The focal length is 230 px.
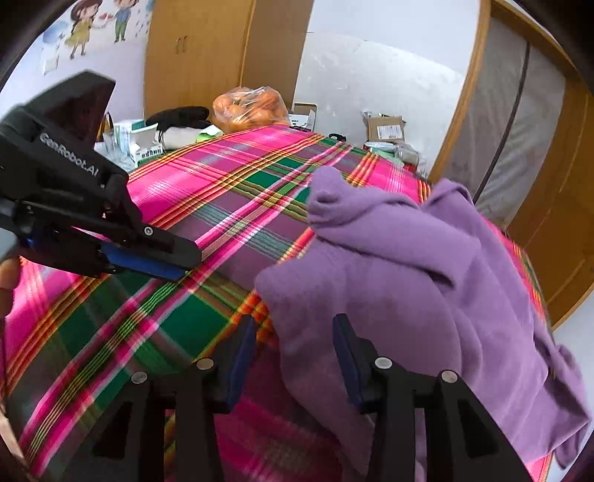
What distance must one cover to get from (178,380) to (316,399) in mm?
82

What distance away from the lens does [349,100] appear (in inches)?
42.22

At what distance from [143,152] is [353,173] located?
53.6 centimetres

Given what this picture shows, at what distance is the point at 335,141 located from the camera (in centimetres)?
50.0

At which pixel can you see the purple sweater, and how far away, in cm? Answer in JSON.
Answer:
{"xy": [401, 281], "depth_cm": 15.1}

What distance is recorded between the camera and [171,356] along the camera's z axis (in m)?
0.12

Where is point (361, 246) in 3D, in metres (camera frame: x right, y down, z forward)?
(0.052, -0.011, 0.173)

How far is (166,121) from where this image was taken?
1.914 feet

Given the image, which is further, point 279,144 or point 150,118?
point 150,118

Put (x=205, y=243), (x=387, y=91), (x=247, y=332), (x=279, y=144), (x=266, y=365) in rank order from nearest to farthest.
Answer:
1. (x=247, y=332)
2. (x=266, y=365)
3. (x=205, y=243)
4. (x=279, y=144)
5. (x=387, y=91)

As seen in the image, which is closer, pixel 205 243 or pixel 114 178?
pixel 114 178

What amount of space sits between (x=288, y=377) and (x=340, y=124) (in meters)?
1.43

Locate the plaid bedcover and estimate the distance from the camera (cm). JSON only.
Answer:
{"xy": [207, 192], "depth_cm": 25.5}

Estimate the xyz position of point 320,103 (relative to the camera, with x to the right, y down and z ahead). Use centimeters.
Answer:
(16.0, -96.6, 115.6)

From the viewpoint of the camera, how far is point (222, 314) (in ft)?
0.51

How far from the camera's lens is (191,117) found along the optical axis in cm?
62.2

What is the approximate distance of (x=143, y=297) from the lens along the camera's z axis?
14.8 centimetres

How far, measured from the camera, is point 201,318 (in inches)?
5.87

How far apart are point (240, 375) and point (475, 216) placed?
0.28 m
